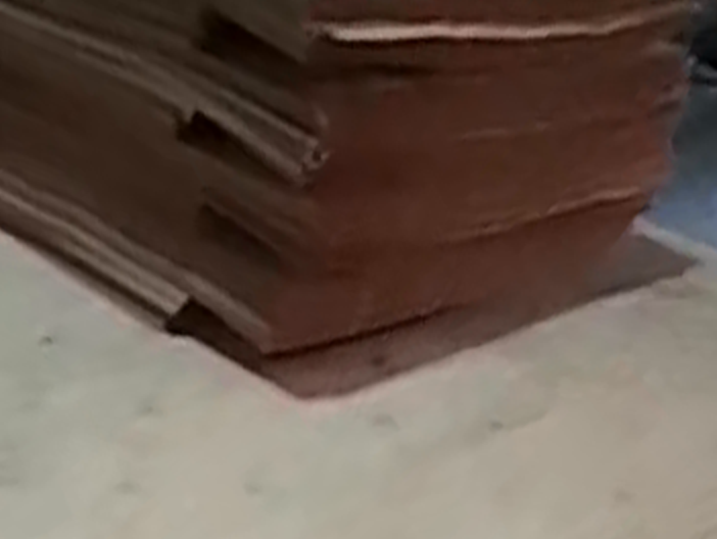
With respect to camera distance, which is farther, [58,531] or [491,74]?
[491,74]

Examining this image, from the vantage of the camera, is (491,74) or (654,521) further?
(491,74)

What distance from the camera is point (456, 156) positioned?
93.4 cm

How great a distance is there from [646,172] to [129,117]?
0.41 meters

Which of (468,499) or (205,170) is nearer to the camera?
(468,499)

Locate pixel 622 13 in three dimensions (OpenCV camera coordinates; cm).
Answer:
(17.5, -17.1, 96.6)

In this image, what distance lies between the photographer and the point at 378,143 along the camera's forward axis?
88.7 cm

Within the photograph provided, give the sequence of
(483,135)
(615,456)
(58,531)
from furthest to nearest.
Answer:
1. (483,135)
2. (615,456)
3. (58,531)

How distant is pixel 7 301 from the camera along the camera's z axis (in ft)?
3.32

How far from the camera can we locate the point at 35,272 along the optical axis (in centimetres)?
104.9

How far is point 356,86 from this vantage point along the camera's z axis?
85.0cm

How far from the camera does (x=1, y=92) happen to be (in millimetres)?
1180

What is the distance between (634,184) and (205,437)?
0.38 metres

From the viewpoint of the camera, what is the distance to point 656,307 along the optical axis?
106.3 centimetres

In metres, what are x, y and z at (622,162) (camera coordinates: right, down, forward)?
(0.186, -0.076, 1.025)

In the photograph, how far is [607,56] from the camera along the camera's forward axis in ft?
3.19

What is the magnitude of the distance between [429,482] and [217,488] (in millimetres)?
120

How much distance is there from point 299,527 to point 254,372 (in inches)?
7.88

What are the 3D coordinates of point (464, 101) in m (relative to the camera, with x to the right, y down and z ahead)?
(0.067, -0.107, 0.916)

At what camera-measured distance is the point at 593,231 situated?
1.06 m

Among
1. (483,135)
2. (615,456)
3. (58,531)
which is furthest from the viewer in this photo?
(483,135)

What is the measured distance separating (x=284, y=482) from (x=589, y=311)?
1.082ft

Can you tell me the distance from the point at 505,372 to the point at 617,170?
0.19 meters
